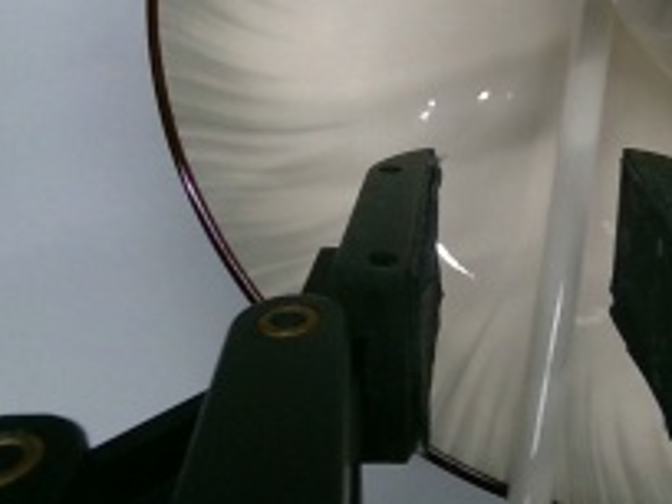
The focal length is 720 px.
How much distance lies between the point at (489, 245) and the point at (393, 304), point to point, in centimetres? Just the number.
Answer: 5.8
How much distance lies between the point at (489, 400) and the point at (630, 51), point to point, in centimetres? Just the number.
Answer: 7.4
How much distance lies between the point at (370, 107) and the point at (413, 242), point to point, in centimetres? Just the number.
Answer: 6.1
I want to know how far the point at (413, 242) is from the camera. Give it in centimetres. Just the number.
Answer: 8.1
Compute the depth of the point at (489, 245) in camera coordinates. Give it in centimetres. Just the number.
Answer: 12.9
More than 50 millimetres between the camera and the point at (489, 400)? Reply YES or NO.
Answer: YES
